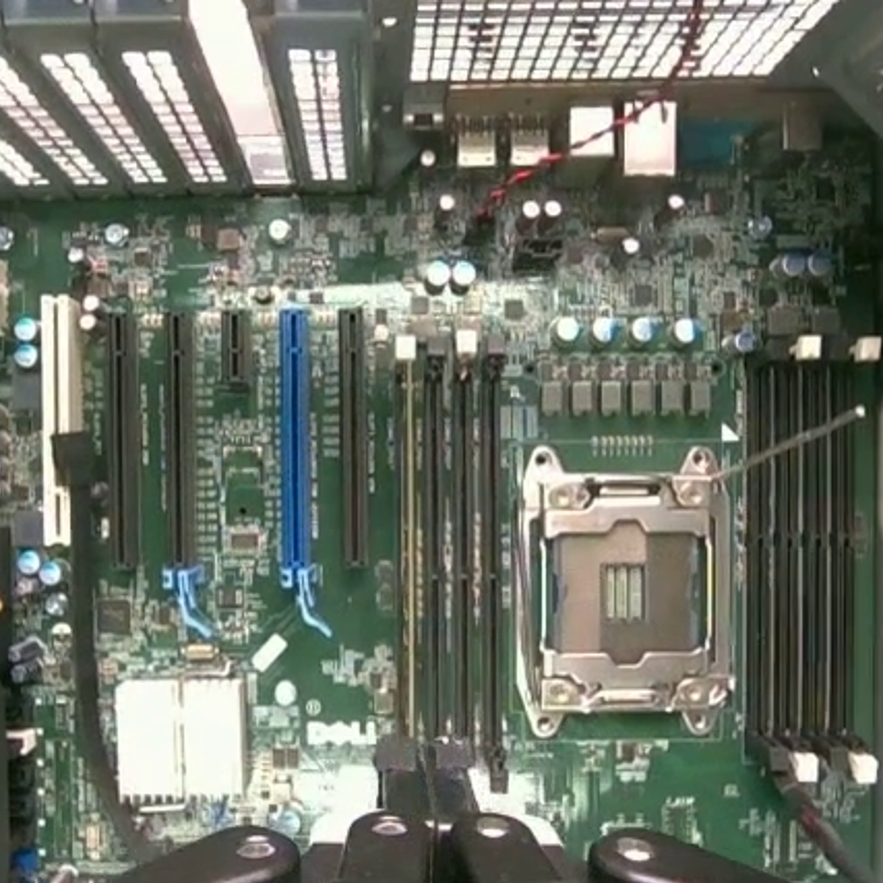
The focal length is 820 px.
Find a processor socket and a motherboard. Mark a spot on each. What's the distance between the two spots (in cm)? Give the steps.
Processor socket: at (623, 557), depth: about 28.6 cm
Motherboard: at (453, 464), depth: about 28.8 cm
Offset in the image plane: about 6.8 cm
Depth offset = 28.8 - 28.6 = 0.2 cm
Distance = sqrt(offset in the image plane^2 + depth offset^2) = sqrt(6.8^2 + 0.2^2) = 6.8 cm
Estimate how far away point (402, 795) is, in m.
0.129
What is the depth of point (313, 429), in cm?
29.0
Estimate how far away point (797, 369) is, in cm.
28.4
